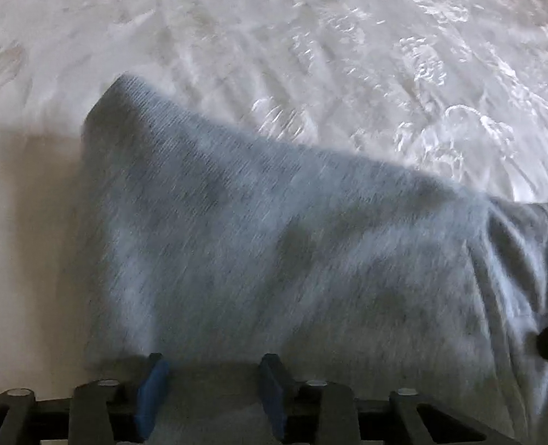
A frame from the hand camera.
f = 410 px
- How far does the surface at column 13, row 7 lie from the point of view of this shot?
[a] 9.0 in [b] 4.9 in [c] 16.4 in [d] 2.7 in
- a
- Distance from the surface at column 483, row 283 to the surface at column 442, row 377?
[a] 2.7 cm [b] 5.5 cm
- b
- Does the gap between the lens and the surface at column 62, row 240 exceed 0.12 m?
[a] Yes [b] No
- a
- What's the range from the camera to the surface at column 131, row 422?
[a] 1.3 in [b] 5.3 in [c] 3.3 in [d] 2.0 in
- c
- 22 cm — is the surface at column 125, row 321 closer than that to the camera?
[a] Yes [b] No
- a
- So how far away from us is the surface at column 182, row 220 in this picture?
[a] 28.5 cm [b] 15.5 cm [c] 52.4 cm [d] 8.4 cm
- b
